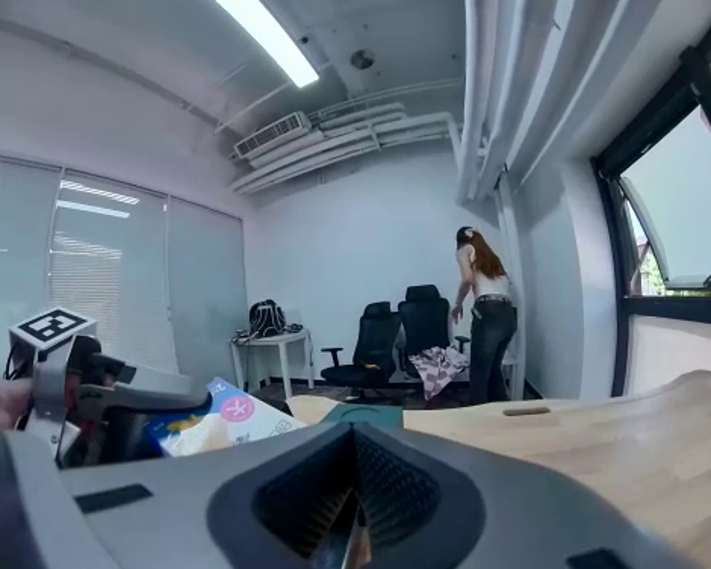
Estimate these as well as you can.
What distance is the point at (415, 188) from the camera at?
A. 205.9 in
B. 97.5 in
B
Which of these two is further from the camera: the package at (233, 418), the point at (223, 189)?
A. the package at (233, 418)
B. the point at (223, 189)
B
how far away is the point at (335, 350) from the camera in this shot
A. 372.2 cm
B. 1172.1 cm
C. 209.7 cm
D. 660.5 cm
C
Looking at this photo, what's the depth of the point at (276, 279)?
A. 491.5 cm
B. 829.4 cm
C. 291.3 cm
C
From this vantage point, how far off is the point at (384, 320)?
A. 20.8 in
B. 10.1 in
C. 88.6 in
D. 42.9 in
C
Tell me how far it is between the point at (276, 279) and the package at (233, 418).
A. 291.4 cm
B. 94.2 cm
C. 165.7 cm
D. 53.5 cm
A
